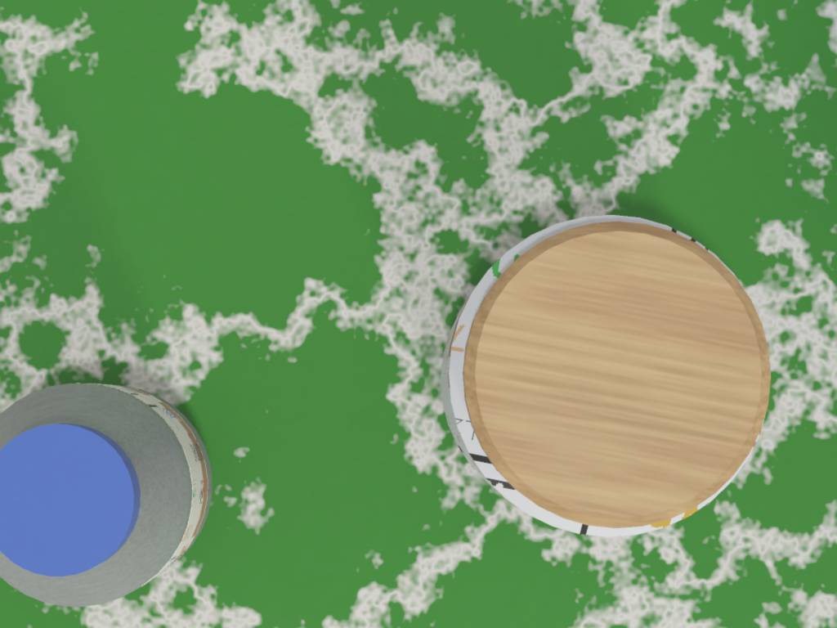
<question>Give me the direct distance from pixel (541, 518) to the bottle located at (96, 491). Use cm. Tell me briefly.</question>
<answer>About 8.8 centimetres apart.</answer>
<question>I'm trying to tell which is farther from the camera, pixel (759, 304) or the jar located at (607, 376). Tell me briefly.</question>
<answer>The farther one is pixel (759, 304).</answer>
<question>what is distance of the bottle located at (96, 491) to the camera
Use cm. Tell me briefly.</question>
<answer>I'd say 51.4 centimetres.</answer>
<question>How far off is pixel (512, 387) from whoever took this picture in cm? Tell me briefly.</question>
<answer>Maybe 48.7 centimetres.</answer>
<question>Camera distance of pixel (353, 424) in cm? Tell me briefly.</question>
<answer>I'd estimate 61.5 centimetres.</answer>
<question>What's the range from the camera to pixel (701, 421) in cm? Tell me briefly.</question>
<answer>Around 48.7 centimetres.</answer>
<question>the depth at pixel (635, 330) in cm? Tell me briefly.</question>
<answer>Estimated at 48.8 centimetres.</answer>
